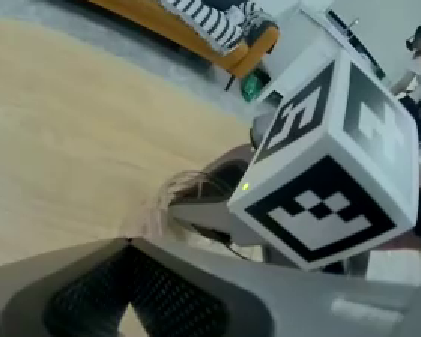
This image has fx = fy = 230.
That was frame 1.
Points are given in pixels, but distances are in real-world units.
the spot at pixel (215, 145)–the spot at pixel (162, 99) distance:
11.1 centimeters
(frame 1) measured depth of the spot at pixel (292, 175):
9.9 centimeters
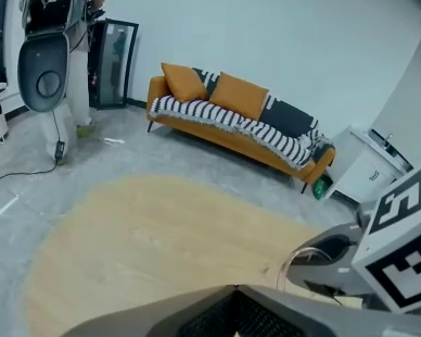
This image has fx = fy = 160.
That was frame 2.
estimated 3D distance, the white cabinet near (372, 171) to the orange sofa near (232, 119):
150.2 centimeters
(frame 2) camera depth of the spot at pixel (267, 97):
164.6 centimeters
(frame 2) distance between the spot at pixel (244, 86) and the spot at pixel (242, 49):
41.6 centimeters
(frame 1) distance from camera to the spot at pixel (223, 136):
40.1 centimeters
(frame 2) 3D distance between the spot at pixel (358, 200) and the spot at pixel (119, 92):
316.0 centimeters
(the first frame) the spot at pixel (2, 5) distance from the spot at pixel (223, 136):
139.3 centimeters
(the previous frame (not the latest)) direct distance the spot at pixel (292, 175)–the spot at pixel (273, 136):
4.1 centimeters
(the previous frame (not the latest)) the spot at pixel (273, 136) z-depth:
13.5 centimeters
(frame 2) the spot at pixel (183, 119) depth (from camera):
139.0 centimeters
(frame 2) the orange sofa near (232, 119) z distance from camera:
135.8 centimeters
